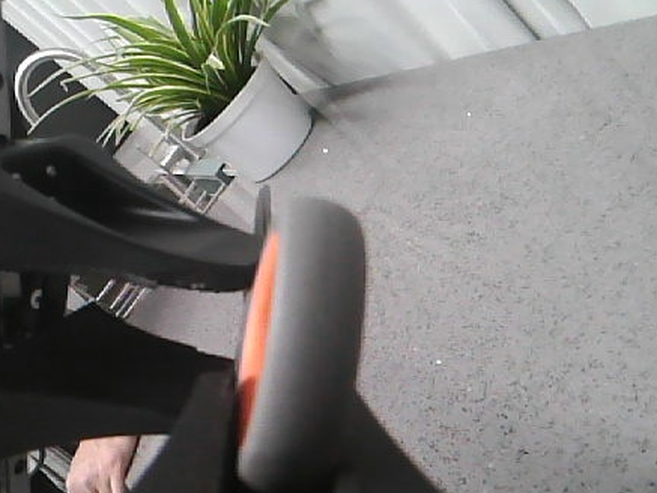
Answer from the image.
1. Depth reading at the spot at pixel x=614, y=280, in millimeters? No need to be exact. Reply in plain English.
Roughly 506 mm.
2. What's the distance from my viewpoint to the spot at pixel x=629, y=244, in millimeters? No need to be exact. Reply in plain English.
Depth: 516 mm.
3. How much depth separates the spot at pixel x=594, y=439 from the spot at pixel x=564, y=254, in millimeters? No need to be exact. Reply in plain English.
116 mm behind.
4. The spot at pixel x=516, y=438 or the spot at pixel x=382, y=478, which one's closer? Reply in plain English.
Going with the spot at pixel x=382, y=478.
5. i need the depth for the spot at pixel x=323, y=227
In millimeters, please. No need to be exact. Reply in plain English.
Around 91 mm.
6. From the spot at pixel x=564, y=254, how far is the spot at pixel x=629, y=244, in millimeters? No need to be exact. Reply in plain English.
Close to 49 mm.
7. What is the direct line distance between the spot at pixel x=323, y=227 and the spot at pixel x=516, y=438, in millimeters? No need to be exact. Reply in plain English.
I'd say 422 mm.
